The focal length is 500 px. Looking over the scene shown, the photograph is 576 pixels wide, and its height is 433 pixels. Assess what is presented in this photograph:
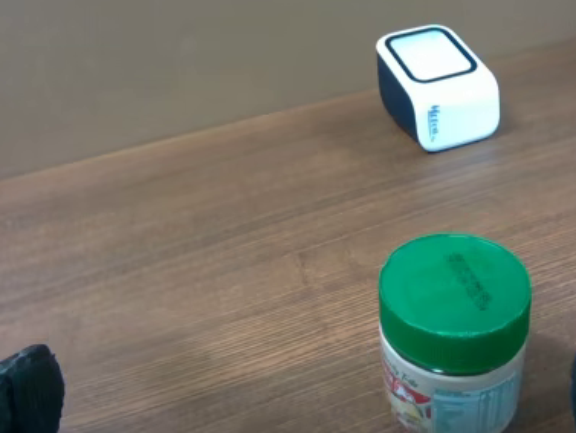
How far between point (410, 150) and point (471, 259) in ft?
0.902

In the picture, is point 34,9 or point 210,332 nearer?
point 210,332

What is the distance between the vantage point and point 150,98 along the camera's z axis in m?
0.575

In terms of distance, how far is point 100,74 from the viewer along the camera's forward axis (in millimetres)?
550

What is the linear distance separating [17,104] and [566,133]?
56.8 centimetres

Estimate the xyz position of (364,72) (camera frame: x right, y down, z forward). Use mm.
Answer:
(97, -181, 613)

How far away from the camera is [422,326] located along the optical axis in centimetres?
19.6

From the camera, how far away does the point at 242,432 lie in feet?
0.876

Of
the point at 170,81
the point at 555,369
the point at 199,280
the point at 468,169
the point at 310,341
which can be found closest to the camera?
the point at 555,369

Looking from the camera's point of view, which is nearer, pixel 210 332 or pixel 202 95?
pixel 210 332

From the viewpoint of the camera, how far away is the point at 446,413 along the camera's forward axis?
21.6 cm

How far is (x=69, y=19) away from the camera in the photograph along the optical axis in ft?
1.690

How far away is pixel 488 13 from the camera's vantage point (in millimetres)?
607

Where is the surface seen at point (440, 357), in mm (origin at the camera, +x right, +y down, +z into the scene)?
(62, 56, 197)

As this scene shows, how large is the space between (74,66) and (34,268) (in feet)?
0.766

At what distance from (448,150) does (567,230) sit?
15.0 cm

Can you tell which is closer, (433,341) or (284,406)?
(433,341)

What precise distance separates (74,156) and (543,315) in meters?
0.519

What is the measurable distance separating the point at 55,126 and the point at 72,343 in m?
0.313

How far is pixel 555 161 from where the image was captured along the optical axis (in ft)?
1.379

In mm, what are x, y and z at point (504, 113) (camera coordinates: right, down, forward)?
(232, -109, 510)

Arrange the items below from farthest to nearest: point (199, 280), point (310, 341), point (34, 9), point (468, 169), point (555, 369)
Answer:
point (34, 9) → point (468, 169) → point (199, 280) → point (310, 341) → point (555, 369)

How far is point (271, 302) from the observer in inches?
13.52
